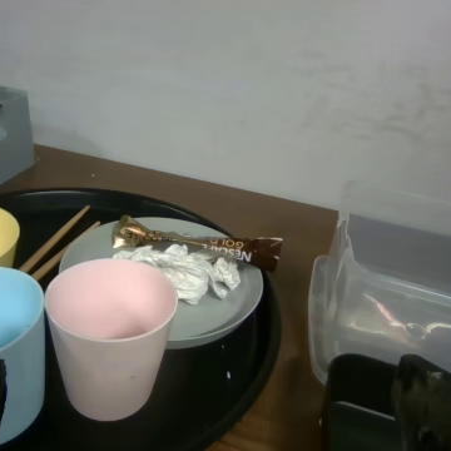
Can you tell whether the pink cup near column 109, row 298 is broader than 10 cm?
No.
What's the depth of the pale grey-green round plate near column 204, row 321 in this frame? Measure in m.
0.354 m.
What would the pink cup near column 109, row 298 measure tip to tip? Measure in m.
0.100 m.
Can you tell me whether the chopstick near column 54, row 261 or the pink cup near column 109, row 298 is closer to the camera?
The pink cup.
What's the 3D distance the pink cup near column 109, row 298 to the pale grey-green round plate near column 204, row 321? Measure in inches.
4.4 in.
